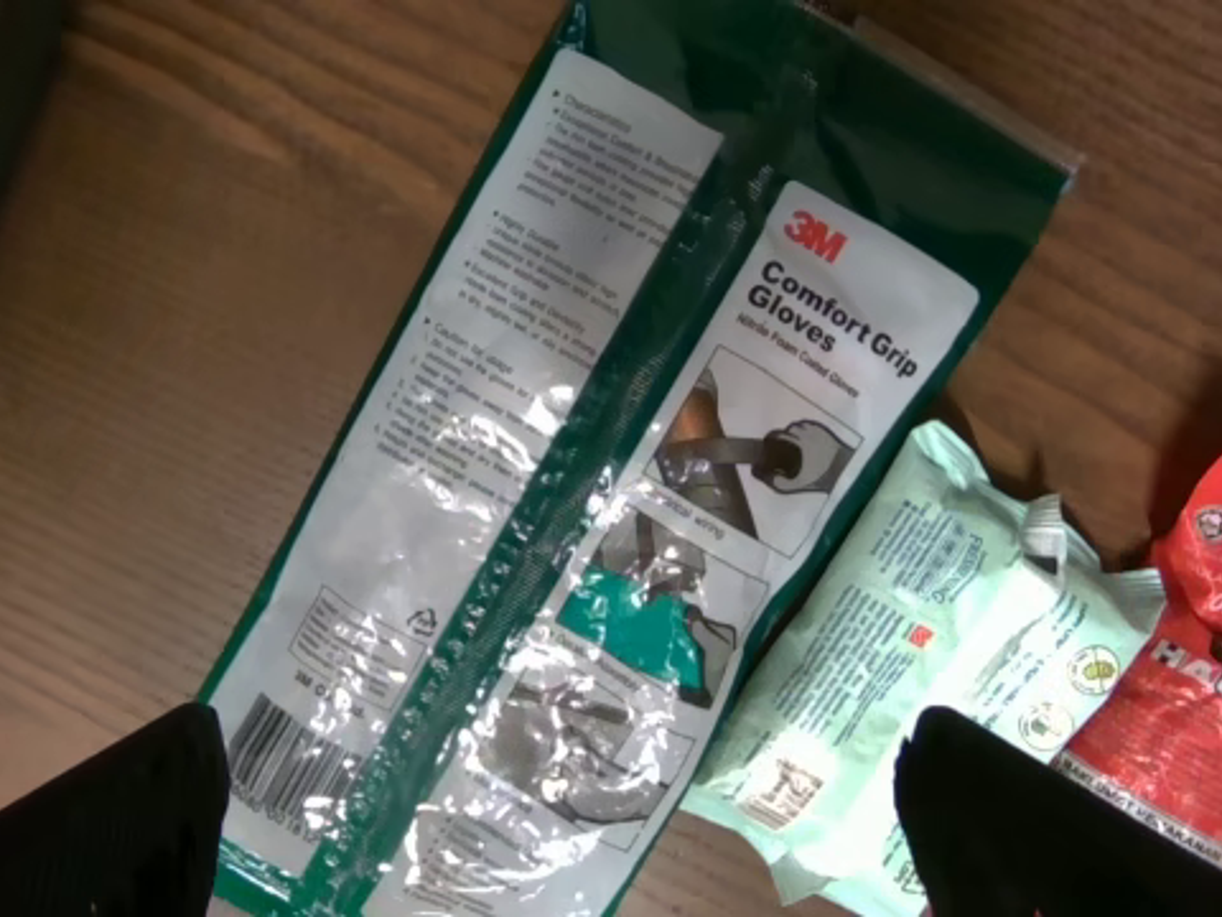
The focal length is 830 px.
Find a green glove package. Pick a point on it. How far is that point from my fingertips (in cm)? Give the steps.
Where the fingertips would meet: pixel (548, 752), depth ≈ 9.5 cm
Green glove package: pixel (739, 238), depth ≈ 21.1 cm
Forward = object depth − fingertip depth = 21.1 − 9.5 = 11.6 cm
Right of the fingertips ≈ 4.8 cm
Down from the fingertips ≈ -9.0 cm
Straight-line distance = √(forward² + right² + down²) = √(11.6² + 4.8² + (-9.0)²) = 15.4 cm
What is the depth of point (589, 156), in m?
0.215
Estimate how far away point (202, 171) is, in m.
0.231
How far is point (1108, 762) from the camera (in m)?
0.213
